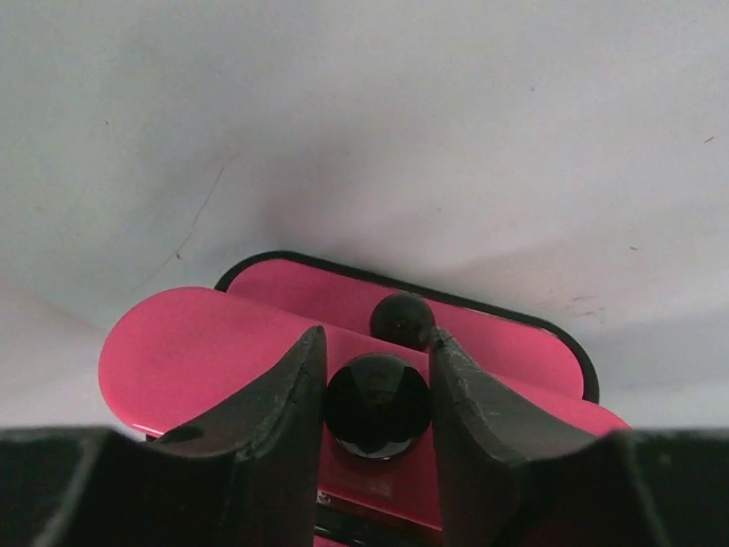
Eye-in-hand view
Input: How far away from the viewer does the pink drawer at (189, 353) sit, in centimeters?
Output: Somewhere near 15.7 cm.
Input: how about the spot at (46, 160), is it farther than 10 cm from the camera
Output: yep
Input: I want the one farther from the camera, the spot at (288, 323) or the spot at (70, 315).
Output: The spot at (70, 315) sits farther back.
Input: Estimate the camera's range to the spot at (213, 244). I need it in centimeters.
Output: Depth: 29.0 cm.
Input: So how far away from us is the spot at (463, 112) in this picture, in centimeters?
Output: About 16.3 cm from the camera.
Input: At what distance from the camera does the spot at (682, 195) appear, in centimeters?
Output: Somewhere near 16.3 cm.
